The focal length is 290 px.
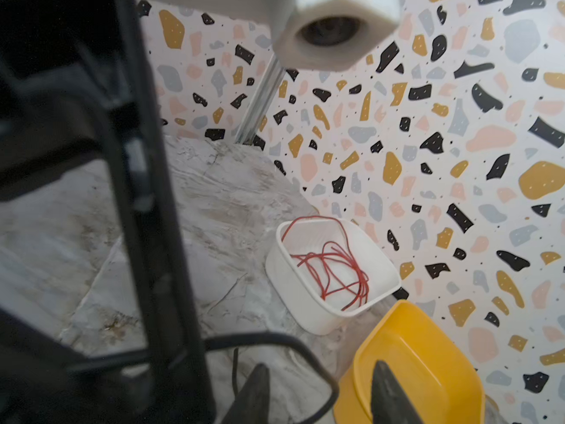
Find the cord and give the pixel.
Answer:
[272,337]

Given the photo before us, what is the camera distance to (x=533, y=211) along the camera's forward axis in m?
0.433

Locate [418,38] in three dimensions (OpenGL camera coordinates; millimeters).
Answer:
(261, 310, -524)

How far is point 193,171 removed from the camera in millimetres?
544

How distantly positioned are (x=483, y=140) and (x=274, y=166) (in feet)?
1.512

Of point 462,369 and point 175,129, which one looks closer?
point 462,369

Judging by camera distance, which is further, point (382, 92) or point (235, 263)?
point (382, 92)

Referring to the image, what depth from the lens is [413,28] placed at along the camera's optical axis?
1.732ft

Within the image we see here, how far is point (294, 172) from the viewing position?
730mm

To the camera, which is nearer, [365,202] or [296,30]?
[296,30]

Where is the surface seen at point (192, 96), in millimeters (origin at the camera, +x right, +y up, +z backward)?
(-188, 231, -654)

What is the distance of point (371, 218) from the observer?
2.012ft

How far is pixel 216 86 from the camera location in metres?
0.672

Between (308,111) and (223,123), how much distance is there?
0.704 feet

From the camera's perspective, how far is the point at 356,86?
61.1 centimetres

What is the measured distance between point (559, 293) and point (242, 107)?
29.20 inches

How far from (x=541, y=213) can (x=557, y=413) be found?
0.315 meters

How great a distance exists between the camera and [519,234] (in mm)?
449
